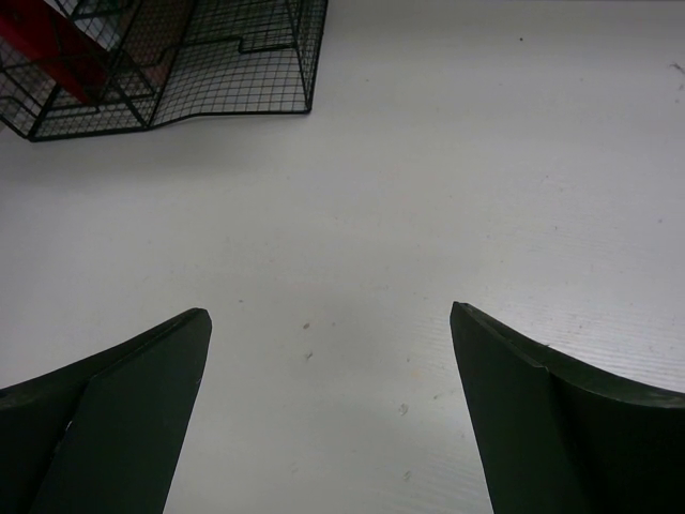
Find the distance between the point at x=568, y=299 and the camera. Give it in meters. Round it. 0.35 m.
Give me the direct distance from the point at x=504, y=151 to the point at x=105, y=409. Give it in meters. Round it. 0.43 m.
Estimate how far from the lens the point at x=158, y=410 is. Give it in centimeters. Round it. 11 cm.
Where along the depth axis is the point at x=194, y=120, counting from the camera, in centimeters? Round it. 53 cm.
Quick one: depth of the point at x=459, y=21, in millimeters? 543 mm.
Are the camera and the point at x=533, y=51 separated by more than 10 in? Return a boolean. True
